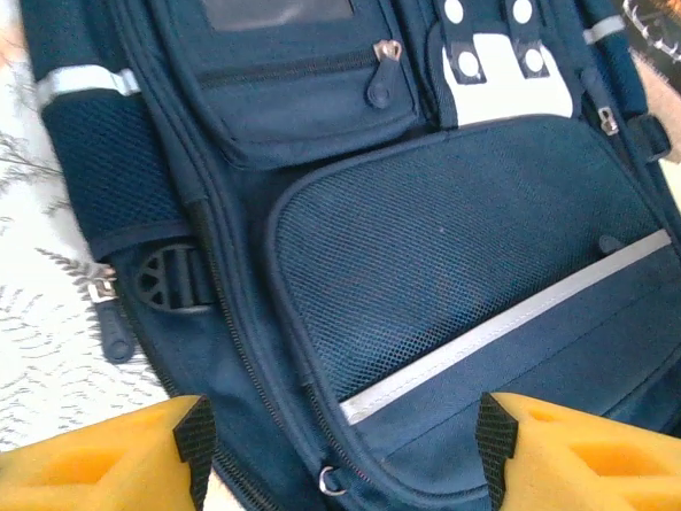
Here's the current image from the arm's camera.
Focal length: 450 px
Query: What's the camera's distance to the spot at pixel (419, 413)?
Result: The depth is 18.7cm.
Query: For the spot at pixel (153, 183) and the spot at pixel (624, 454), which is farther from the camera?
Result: Farther: the spot at pixel (153, 183)
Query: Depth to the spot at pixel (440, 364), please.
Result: 19.7cm, roughly.
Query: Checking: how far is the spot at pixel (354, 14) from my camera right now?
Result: Roughly 23.5cm from the viewpoint.
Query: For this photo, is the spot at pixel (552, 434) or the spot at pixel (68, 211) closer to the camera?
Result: Closer: the spot at pixel (552, 434)
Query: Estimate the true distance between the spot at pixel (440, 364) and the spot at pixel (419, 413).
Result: I get 2.3cm.
